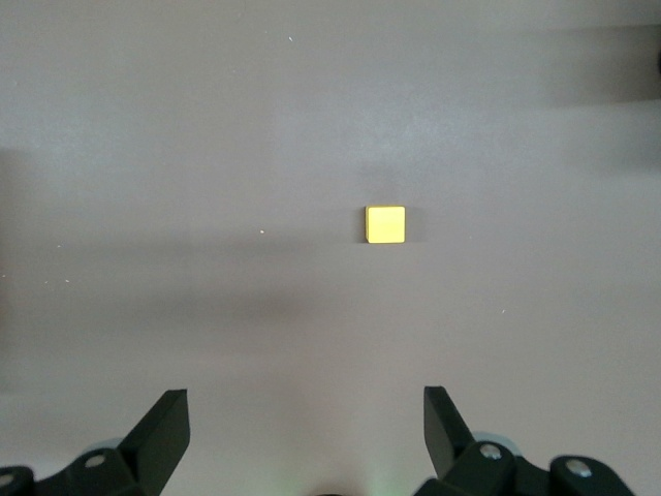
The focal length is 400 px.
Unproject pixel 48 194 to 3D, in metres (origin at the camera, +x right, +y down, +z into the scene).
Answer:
(-0.425, -0.082, 0.590)

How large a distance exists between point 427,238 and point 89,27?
0.562 metres

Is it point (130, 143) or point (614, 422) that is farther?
point (614, 422)

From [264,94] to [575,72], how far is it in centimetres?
43.8

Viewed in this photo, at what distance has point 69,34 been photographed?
55.1 centimetres

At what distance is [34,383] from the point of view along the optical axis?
2.117ft

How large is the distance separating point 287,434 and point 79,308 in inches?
15.33

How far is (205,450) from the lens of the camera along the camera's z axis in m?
0.665

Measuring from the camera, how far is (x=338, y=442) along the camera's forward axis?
0.660 m

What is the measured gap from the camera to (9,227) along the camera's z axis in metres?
0.600

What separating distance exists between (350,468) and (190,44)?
70.2 centimetres

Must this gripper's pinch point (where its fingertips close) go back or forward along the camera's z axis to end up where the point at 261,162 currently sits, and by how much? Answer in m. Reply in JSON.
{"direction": "forward", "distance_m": 0.418}

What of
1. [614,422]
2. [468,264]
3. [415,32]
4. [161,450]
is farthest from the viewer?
[614,422]

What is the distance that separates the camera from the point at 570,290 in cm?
61.1

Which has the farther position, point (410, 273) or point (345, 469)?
point (345, 469)

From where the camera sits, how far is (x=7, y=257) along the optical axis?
1.994 feet

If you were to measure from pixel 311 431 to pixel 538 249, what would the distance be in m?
0.462

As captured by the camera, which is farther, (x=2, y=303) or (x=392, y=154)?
(x=2, y=303)

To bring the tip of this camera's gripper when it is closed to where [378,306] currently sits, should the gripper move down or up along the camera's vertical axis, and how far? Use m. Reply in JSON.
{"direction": "down", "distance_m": 0.028}

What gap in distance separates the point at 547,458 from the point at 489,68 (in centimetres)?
62.8

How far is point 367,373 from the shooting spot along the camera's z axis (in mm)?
638

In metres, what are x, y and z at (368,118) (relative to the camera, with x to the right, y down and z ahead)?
(0.050, -0.187, 0.570)

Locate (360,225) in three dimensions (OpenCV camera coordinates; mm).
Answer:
(42, -35, 597)

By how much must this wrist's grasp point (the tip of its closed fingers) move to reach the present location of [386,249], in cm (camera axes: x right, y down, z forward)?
(9.2, -6.0, 43.9)

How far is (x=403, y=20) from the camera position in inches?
21.50

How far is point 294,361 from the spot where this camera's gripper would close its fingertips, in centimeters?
48.8

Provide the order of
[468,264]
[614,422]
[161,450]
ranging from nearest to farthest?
[161,450]
[468,264]
[614,422]
